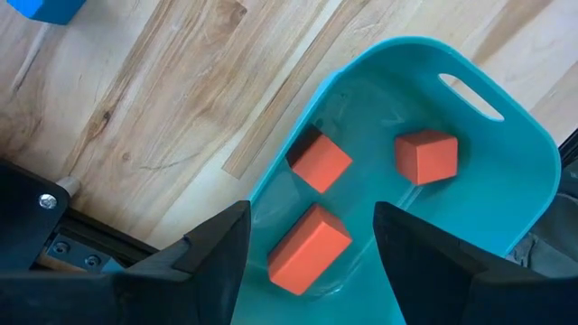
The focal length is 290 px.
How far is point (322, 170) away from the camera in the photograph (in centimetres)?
19.1

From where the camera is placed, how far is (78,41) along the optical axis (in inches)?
6.85

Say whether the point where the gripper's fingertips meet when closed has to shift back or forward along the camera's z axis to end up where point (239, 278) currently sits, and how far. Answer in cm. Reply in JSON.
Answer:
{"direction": "back", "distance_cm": 1.8}

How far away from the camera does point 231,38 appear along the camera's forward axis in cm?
18.7

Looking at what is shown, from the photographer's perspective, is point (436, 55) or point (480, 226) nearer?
point (436, 55)

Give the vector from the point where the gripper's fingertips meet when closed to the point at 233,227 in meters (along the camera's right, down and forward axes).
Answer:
(-0.026, -0.002, -0.028)

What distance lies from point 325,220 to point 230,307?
0.430 ft

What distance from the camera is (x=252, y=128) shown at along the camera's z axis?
20.8 cm

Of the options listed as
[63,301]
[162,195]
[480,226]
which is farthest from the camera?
[162,195]

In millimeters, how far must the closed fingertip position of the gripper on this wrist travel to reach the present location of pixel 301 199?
120

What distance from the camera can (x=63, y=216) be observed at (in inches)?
7.58

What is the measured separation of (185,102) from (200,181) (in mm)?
58

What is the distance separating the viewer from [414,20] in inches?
7.89

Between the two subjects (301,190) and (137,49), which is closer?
(137,49)

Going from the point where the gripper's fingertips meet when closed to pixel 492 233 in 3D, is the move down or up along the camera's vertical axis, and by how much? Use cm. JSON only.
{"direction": "down", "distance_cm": 2.4}

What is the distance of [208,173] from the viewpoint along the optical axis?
21.4 cm

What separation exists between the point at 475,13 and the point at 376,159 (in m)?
0.124

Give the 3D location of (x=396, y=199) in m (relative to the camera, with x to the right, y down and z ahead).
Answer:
(0.088, 0.029, 0.242)

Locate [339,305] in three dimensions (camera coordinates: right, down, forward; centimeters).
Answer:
(4.1, 12.0, 24.8)

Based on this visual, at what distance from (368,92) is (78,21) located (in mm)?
187

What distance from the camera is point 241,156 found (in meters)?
0.214

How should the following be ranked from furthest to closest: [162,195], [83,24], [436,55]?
[162,195]
[83,24]
[436,55]

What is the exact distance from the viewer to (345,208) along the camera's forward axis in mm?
238

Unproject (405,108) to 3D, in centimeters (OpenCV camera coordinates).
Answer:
(8.4, -4.2, 21.6)

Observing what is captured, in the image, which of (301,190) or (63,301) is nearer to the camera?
(63,301)

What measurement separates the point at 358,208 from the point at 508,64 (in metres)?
0.159

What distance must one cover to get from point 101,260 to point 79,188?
0.053 metres
